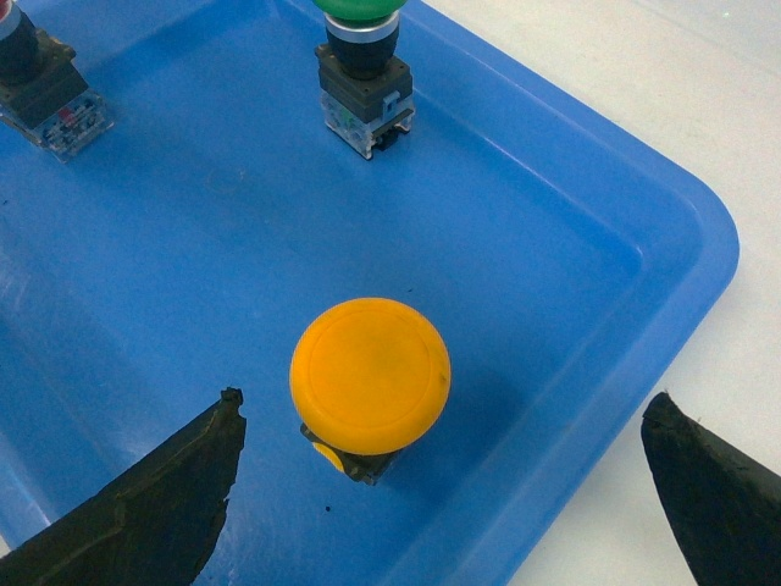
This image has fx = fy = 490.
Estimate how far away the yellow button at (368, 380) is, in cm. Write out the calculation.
Real span ≈ 3.8 cm
Edge pixels: (313, 321), (420, 436)
Span in the image = √((420 - 313)² + (436 - 321)²) = 157 px
Distance = focal length × real span / span in the image = 490 × 3.8 / 157 = 11.9 cm
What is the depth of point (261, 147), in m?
0.239
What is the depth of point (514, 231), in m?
0.220
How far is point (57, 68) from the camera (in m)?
0.206
